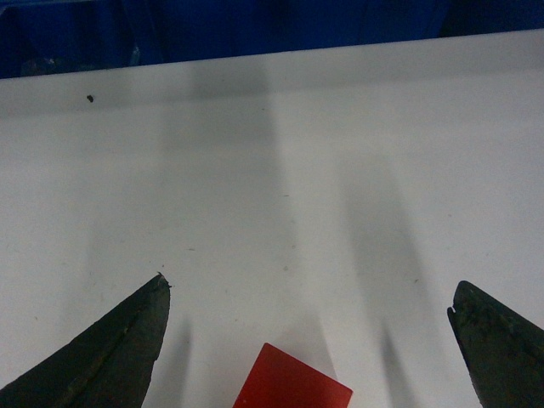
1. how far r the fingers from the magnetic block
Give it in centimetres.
3.6
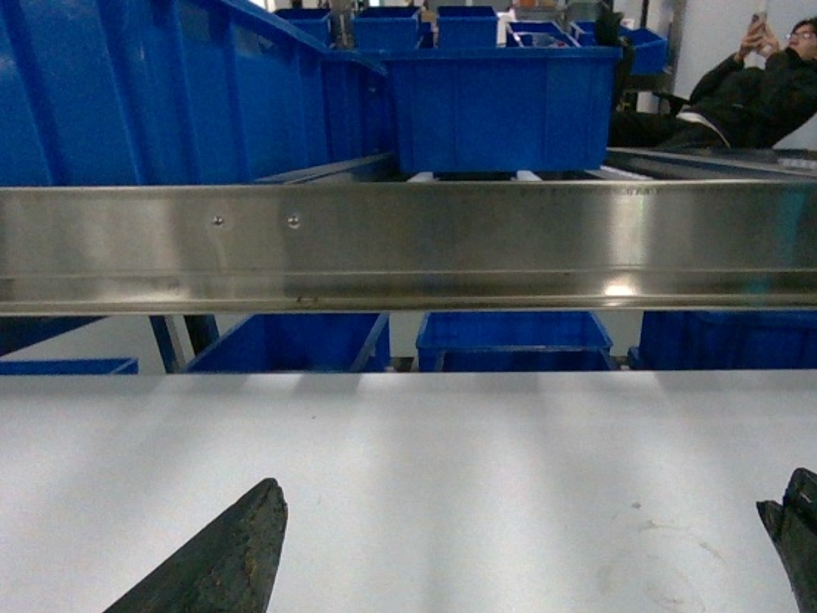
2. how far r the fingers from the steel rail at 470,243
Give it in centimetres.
36.9
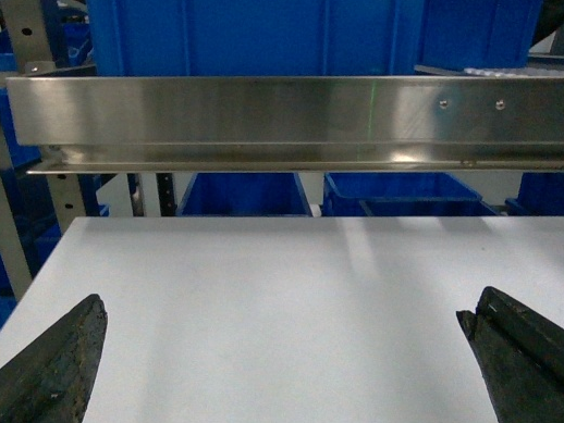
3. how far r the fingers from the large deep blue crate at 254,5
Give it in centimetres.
38.6
